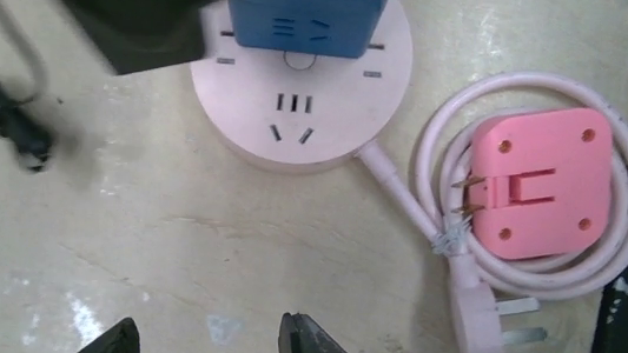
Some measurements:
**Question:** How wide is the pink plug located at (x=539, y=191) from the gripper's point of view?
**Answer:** 6.0cm

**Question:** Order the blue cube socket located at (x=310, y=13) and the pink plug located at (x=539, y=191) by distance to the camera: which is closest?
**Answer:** The blue cube socket

